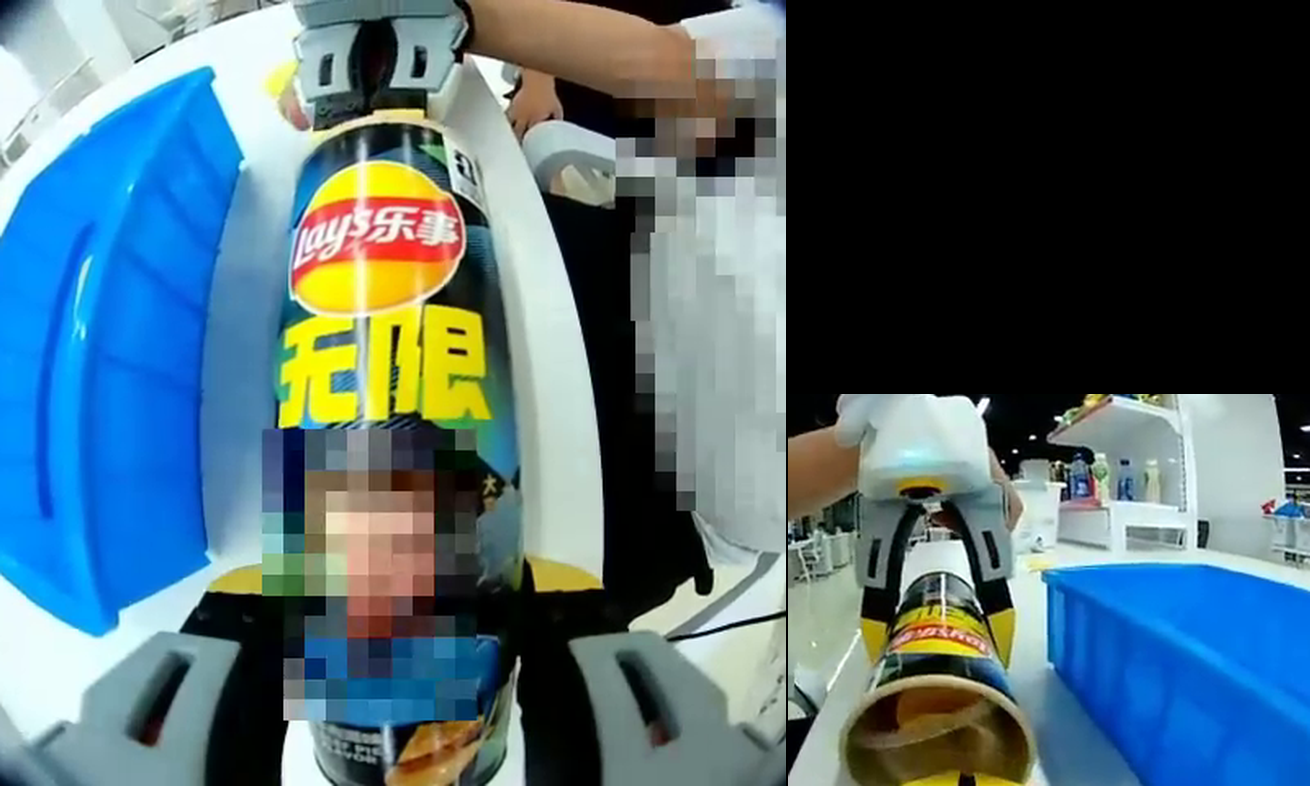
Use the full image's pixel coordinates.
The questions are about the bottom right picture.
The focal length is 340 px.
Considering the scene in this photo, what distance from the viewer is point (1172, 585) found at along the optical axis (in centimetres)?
28.0

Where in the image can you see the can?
(938,706)

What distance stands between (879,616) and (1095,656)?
0.143m

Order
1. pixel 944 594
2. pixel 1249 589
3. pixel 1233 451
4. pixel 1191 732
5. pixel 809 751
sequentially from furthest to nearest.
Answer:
pixel 1233 451 → pixel 1249 589 → pixel 944 594 → pixel 809 751 → pixel 1191 732

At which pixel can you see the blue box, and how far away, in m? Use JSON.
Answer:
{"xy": [1211, 689], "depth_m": 0.092}

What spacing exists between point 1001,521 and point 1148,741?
6.47 inches

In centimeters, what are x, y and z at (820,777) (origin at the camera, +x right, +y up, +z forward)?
(-10.3, -9.0, 11.5)

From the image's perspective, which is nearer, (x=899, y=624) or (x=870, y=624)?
(x=899, y=624)

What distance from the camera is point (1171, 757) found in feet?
0.370

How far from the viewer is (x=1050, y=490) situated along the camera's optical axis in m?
1.139

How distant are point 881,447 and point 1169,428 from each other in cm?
125.1

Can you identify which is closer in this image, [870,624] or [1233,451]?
[870,624]

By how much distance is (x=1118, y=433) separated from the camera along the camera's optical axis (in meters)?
1.311

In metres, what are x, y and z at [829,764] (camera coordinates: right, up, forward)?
(-0.105, -0.088, 0.125)

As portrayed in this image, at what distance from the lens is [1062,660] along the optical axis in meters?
0.232

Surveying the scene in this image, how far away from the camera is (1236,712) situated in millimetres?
81

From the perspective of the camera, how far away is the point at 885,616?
0.209 m

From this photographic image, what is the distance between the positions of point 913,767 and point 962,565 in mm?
735

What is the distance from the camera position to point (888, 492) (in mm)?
157
